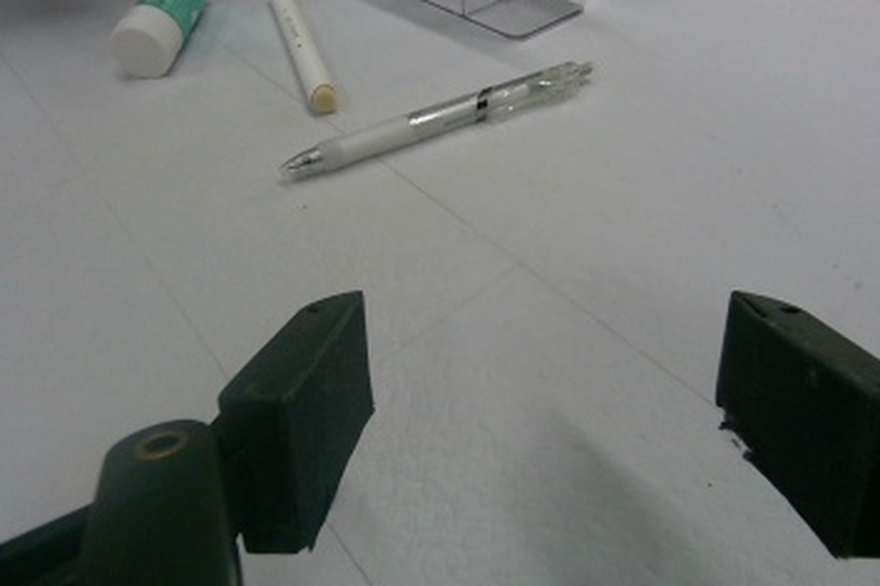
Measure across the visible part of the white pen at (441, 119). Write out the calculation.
True size ≈ 14.8 cm
Opposite edges: (281, 171), (589, 72)
Size in the image = √((589 - 281)² + (171 - 72)²) = 324 px
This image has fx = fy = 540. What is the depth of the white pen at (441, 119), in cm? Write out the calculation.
Distance from the camera = focal length × true size / size in the image = 540 × 14.8 / 324 = 24.7 cm
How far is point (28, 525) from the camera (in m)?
0.13
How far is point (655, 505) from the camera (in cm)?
13.0
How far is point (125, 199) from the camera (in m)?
0.21
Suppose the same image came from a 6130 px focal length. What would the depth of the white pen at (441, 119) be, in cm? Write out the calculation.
Distance from the camera = focal length × true size / size in the image = 6130 × 14.8 / 324 = 280.0 cm
